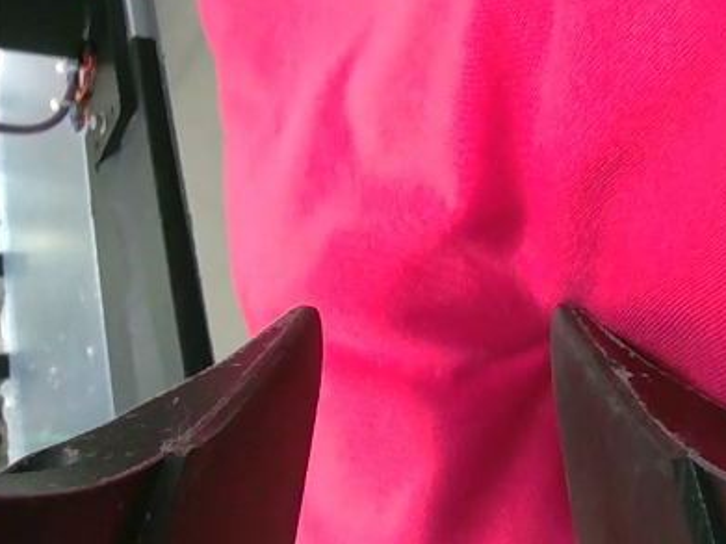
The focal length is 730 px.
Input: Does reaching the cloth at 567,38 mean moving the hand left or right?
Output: right
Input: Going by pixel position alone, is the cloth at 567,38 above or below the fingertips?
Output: above
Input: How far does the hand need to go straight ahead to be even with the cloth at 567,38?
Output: 2.4 cm
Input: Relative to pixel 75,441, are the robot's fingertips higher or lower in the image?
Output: higher
